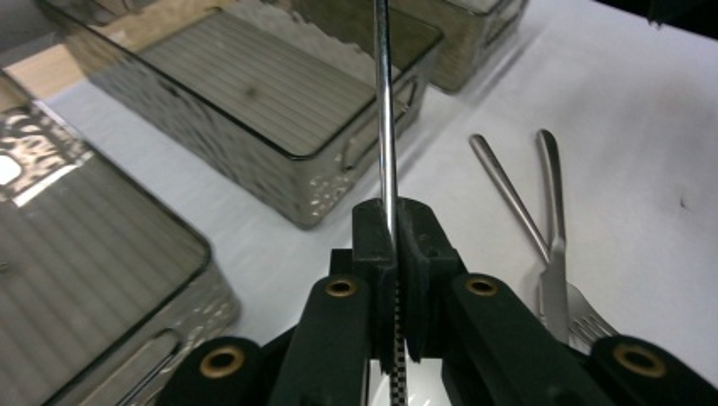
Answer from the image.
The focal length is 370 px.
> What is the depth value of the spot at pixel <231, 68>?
The camera is 33.2 cm from the spot at pixel <231, 68>.
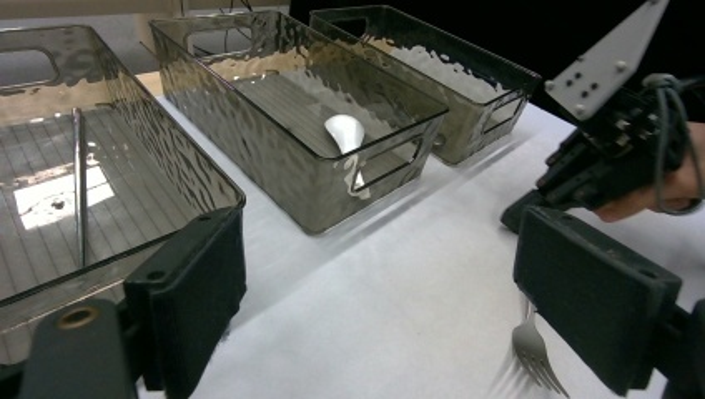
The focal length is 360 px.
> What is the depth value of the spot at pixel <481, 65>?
The camera is 47.7 cm from the spot at pixel <481, 65>.
